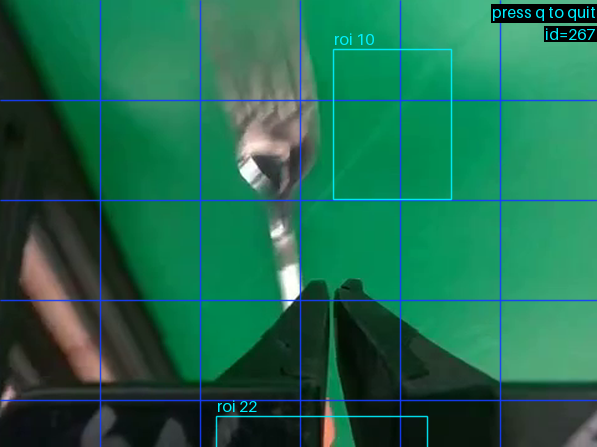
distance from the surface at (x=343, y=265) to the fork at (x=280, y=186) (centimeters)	5
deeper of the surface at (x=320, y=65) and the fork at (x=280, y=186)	fork at (x=280, y=186)
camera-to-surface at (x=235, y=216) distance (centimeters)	18
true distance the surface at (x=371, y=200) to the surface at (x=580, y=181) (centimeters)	8
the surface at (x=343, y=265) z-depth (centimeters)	19
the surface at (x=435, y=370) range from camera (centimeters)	6
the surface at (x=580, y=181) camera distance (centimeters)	16
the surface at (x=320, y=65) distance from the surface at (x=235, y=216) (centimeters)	7
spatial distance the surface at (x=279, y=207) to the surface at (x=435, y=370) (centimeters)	12
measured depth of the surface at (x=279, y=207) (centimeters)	18
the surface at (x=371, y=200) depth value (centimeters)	17
